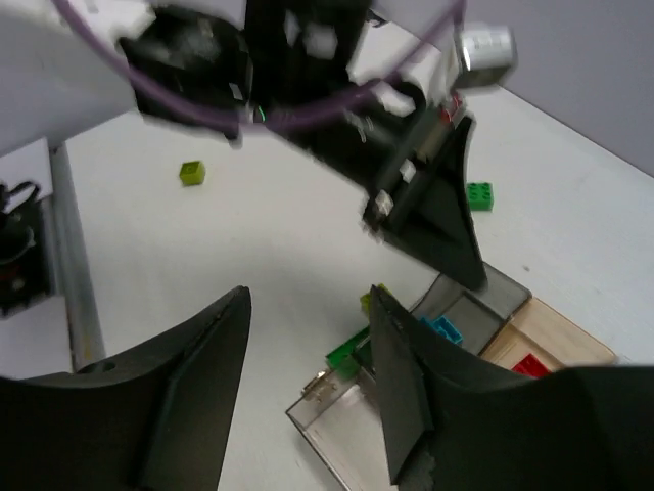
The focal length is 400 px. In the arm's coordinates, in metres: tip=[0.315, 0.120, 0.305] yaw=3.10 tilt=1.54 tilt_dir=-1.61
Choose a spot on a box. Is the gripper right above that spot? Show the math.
Box: at (347, 419)
Spot straight below the gripper: (359, 452)
Gap right in the picture ≈ -0.009 m
Gap up in the picture ≈ 0.030 m
Picture right, in the arm's axes = (cos(yaw), sin(yaw)) = (cos(3.10), sin(3.10)) = (-0.999, 0.042)
Picture up, in the arm's axes = (-sin(yaw), cos(yaw)) = (-0.042, -0.999)
Move = gap right * picture right + gap up * picture up = -0.009 * (-0.999, 0.042) + 0.030 * (-0.042, -0.999) = (0.008, -0.030) m
New position = tip + move = (0.315, 0.120) + (0.008, -0.030) = (0.323, 0.090) m
Length of the move = sqrt(0.008^2 + (-0.030)^2) = 0.031 m
Lined up (within 0.02 m)? 0.031 >= 0.02, so no
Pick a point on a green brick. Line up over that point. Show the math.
Green brick: at (478, 193)
Spot straight below the gripper: (359, 452)
Gap right in the picture ≈ 0.170 m
Gap up in the picture ≈ 0.294 m
Picture right, in the arm's axes = (cos(yaw), sin(yaw)) = (cos(3.10), sin(3.10)) = (-0.999, 0.042)
Picture up, in the arm's axes = (-sin(yaw), cos(yaw)) = (-0.042, -0.999)
Move = gap right * picture right + gap up * picture up = 0.170 * (-0.999, 0.042) + 0.294 * (-0.042, -0.999) = (-0.182, -0.287) m
New position = tip + move = (0.315, 0.120) + (-0.182, -0.287) = (0.133, -0.167) m
Length of the move = sqrt((-0.182)^2 + (-0.287)^2) = 0.340 m
Lined up already (within 0.02 m)? 0.340 >= 0.02, so no
